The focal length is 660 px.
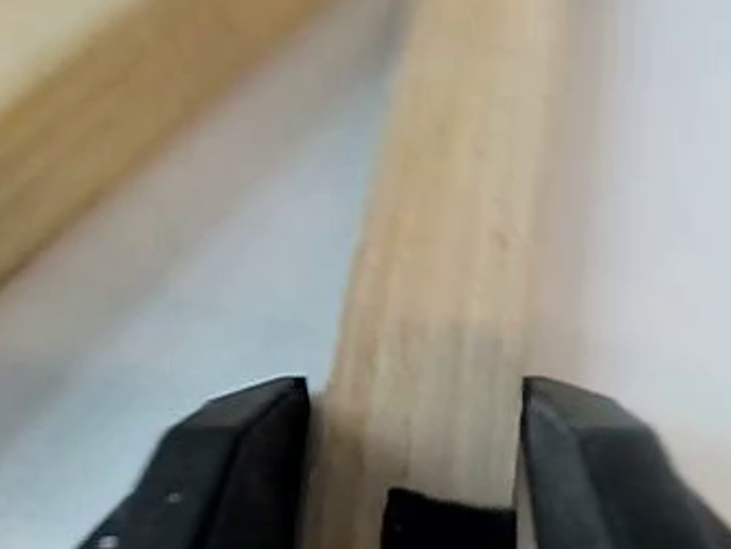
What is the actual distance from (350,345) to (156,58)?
0.217ft

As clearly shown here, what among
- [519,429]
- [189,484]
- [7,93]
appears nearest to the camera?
[189,484]

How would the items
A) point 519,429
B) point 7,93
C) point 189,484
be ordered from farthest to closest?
point 7,93 > point 519,429 > point 189,484

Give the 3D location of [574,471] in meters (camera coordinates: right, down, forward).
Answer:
(0.022, 0.021, 0.067)

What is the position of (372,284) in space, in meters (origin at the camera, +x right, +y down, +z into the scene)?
(0.001, 0.002, 0.103)

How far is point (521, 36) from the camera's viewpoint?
0.408ft

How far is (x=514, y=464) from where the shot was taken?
0.085m

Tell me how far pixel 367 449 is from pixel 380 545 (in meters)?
0.013

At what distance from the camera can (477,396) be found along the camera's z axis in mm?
91

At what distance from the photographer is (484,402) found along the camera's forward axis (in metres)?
0.090

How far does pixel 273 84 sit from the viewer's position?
0.144 meters

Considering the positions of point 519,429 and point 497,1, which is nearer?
point 519,429

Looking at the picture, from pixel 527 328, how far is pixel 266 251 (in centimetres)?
5.1

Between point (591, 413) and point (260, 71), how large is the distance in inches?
4.02

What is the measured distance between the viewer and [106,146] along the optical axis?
127 mm

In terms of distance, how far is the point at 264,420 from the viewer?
0.080m

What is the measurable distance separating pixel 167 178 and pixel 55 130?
0.020 metres

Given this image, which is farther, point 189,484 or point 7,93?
point 7,93

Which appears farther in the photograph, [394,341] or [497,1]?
[497,1]

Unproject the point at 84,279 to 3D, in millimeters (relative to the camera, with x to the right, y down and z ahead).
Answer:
(-48, 2, 121)

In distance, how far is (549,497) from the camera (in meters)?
0.074

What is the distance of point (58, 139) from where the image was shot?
0.391 ft

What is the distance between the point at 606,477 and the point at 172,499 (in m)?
0.043
